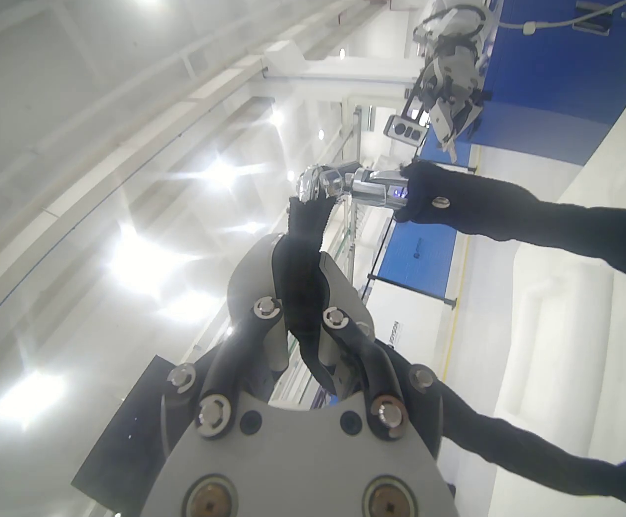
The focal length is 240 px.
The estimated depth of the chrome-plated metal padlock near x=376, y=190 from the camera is 11.7cm.
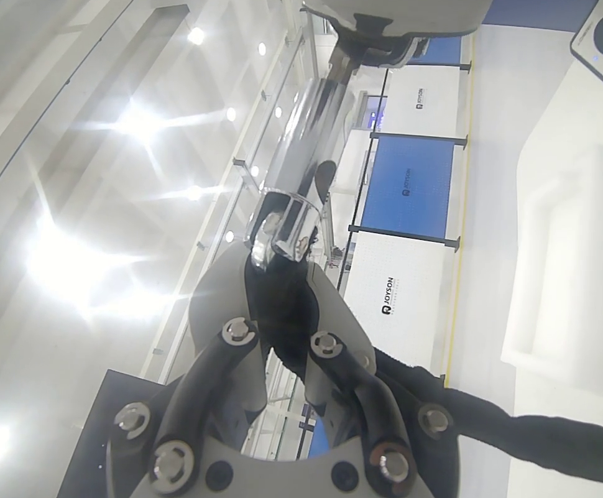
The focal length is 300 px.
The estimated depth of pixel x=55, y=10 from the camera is 322.1cm.
